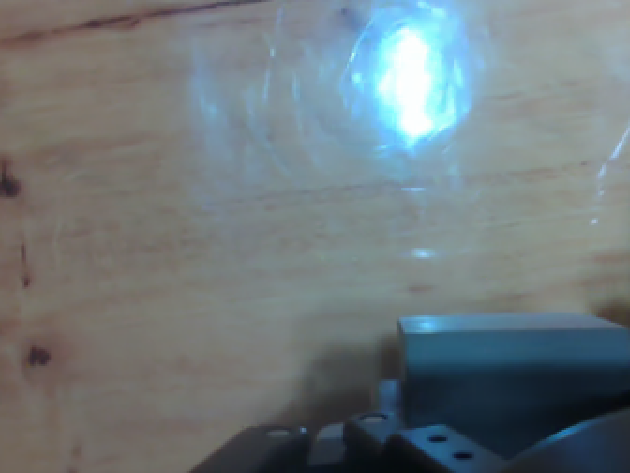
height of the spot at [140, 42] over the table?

approx. 0.0 cm

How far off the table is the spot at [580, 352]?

approx. 18.8 cm

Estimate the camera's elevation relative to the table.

approx. 35.5 cm

